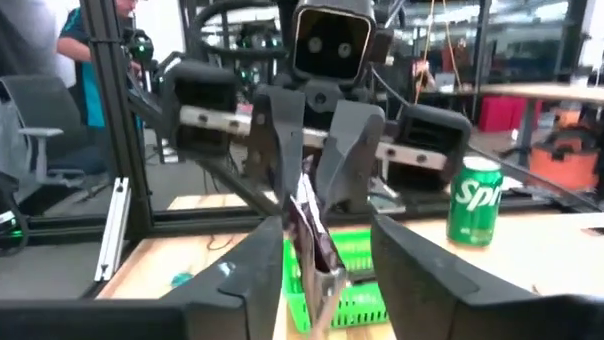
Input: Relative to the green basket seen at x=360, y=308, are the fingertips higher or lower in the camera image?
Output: In the camera image, the fingertips appear higher than the green basket seen at x=360, y=308.
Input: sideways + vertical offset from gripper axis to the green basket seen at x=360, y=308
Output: Move the gripper 4.6 cm to the right and 18.0 cm down.
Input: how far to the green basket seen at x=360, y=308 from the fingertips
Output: Looks like 24.6 cm.
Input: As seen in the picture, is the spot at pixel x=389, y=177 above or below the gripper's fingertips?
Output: The spot at pixel x=389, y=177 appears above the gripper's fingertips in the picture.
